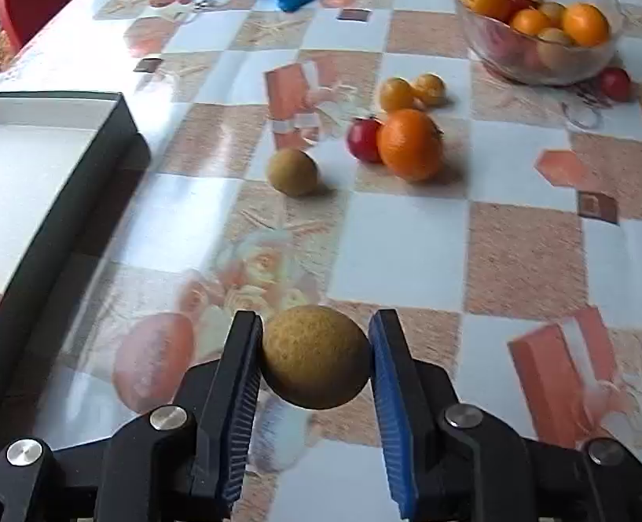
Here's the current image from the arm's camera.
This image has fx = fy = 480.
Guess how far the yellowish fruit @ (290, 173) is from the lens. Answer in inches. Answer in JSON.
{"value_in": 9.7}

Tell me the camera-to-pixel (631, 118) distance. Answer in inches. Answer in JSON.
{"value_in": 10.3}

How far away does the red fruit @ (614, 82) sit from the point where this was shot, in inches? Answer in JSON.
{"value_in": 10.3}

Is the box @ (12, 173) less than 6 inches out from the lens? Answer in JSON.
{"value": false}

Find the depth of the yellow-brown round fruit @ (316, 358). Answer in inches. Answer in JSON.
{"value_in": 4.1}

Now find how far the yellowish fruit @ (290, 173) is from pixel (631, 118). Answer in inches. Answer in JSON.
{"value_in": 9.0}

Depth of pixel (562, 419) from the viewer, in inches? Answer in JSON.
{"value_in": 7.1}

